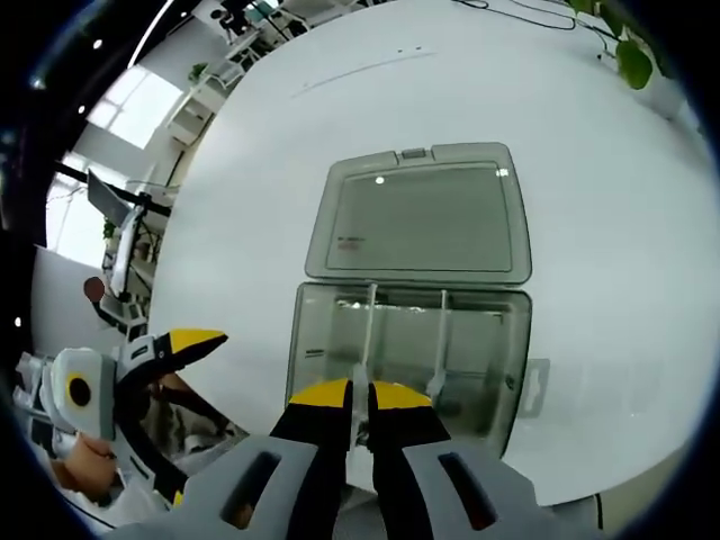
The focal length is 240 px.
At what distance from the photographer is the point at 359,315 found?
0.202 meters

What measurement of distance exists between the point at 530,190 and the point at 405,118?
16.1 centimetres

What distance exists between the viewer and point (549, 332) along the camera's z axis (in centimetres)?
13.3

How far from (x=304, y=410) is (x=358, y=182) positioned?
0.188m

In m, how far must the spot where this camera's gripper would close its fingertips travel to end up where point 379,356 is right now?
0.062

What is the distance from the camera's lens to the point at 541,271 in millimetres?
145

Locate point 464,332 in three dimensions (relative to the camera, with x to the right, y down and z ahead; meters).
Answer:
(0.077, 0.043, 0.162)

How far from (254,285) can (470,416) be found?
26.7 cm

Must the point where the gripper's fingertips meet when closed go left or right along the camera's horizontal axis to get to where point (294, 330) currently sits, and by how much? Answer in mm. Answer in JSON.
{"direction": "left", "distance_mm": 55}

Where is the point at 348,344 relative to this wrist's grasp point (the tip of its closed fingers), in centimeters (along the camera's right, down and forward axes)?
(-1.5, -0.1, 7.5)

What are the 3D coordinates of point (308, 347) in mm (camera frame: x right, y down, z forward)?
(-42, 59, 185)

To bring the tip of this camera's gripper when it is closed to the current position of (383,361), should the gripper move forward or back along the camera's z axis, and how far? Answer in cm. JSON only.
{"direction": "forward", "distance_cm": 5.9}

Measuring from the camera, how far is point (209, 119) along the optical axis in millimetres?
3067

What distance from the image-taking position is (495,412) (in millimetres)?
136

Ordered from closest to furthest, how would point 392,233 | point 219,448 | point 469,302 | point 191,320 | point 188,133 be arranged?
point 469,302
point 392,233
point 219,448
point 191,320
point 188,133

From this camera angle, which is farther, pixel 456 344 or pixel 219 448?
pixel 219 448

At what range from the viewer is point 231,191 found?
14.10 inches

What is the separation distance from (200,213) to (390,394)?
1.644 feet

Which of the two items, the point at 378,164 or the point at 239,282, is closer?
the point at 378,164

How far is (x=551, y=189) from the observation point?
0.487ft

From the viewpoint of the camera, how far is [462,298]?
6.20 inches

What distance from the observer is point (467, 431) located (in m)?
0.141

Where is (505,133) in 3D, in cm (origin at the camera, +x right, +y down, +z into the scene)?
(14.6, -14.3, 17.5)

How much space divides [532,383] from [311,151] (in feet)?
1.105

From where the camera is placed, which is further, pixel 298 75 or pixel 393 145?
pixel 298 75

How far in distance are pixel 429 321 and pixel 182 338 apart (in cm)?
19.0

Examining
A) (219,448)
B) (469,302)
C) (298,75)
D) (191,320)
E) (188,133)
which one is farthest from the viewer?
(188,133)
